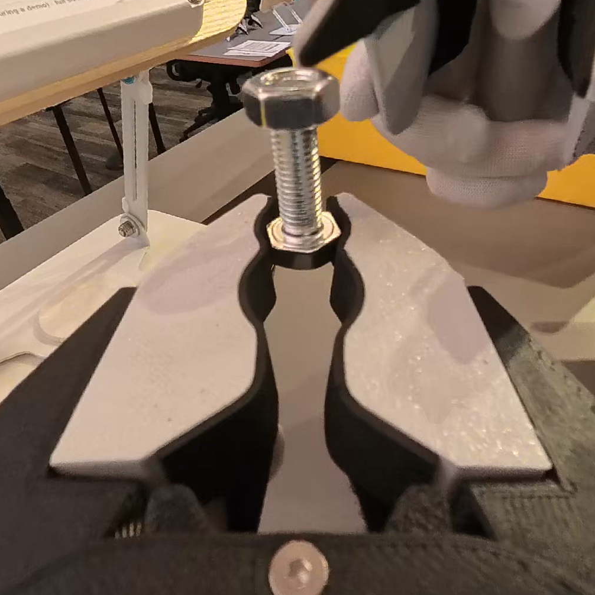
1. Is it the case that the surface at [506, 158] lies farther from the camera than the silver hex nut at [302, 237]?
yes
2. What's the camera's distance to the silver bolt at [294, 166]?
roughly 9.5 cm
3. How far does the silver bolt at [294, 166] sit from the silver hex nut at [302, 237]?
roughly 1.7 cm
4. I'd like the distance from the camera to the surface at [99, 143].
roughly 338.9 cm
5. The surface at [506, 158] to the surface at [261, 505], how far?
roughly 17.8 cm
